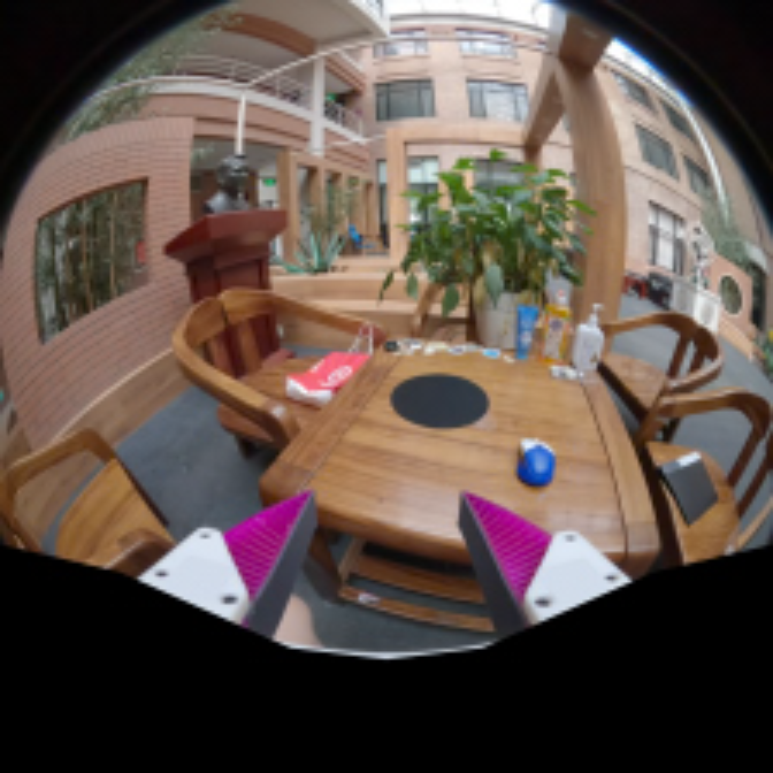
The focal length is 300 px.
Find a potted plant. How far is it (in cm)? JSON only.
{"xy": [488, 243], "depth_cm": 106.6}
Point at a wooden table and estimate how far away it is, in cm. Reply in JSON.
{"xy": [415, 477], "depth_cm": 46.3}
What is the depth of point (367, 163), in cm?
637.3
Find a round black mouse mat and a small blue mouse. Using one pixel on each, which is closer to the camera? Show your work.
Round black mouse mat: pixel (439, 402), depth ≈ 64.8 cm
Small blue mouse: pixel (536, 460), depth ≈ 42.6 cm
Comparison: 42.6 < 64.8
Answer: small blue mouse
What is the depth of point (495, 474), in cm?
45.8
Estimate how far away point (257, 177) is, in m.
5.51
